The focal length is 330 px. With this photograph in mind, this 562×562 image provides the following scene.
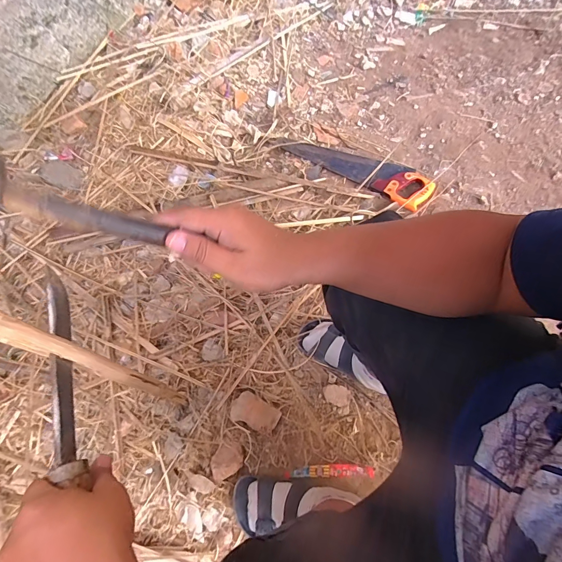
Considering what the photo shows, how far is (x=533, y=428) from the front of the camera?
28.1cm

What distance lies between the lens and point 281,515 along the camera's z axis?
2.086 feet

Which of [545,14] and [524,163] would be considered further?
[545,14]

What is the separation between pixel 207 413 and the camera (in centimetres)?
74.7

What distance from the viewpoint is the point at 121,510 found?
11.47 inches

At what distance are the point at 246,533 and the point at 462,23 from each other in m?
1.830

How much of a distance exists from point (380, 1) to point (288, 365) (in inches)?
59.91

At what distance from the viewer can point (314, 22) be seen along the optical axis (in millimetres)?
1332

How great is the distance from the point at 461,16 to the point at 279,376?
1.602 m

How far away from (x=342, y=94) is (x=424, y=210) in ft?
1.829

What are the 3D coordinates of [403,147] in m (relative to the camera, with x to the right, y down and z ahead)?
(0.389, -0.423, 1.006)

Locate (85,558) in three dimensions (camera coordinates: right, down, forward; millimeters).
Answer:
(-134, 192, 244)

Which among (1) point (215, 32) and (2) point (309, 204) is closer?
(2) point (309, 204)

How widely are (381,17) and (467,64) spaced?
417 mm

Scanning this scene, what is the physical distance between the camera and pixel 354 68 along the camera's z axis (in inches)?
47.22

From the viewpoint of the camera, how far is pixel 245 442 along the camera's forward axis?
0.716m

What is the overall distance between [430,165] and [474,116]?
0.898ft

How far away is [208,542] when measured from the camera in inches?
25.86

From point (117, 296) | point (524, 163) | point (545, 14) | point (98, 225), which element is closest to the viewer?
point (98, 225)

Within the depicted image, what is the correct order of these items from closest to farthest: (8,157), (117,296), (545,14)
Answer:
(117,296) → (8,157) → (545,14)

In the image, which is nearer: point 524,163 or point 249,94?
point 524,163

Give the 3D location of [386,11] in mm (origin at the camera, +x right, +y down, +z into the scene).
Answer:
(439, -1116, 1306)

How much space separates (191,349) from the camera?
2.646 feet
